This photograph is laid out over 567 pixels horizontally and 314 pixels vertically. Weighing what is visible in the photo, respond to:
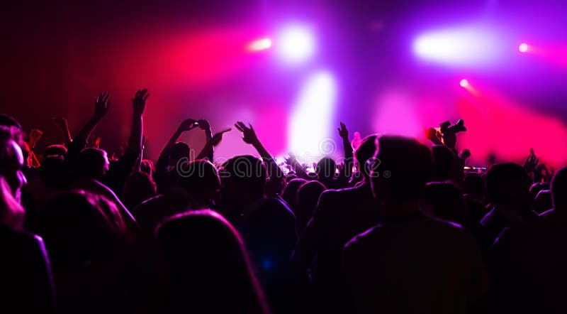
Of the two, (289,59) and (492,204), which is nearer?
(492,204)

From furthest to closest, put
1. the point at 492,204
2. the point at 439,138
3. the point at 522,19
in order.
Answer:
the point at 522,19
the point at 439,138
the point at 492,204

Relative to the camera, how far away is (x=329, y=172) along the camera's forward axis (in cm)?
392

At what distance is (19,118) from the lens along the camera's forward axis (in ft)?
27.0

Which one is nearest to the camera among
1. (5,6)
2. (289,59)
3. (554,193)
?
(554,193)

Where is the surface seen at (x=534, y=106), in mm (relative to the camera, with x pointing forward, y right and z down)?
(12172, 7519, -1495)

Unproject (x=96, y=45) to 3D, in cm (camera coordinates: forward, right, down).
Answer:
(932, -428, -254)

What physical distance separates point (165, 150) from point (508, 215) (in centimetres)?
286

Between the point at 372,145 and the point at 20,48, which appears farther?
the point at 20,48

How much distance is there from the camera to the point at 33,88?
27.6 feet

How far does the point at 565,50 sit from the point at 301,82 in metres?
7.65

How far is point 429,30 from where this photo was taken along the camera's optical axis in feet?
41.7

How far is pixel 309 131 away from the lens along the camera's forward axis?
13945 mm

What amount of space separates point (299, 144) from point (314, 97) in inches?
76.1

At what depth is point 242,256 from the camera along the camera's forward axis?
1.28 metres

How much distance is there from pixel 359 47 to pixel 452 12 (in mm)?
2882

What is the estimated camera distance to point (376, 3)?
12109 millimetres

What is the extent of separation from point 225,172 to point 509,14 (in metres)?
11.8

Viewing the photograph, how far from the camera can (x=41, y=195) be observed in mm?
2865

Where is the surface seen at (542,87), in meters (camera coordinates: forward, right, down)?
(12.09, 7.70, -2.08)

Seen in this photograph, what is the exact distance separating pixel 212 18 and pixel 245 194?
944cm

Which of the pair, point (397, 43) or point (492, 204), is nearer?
point (492, 204)

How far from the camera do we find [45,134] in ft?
28.9
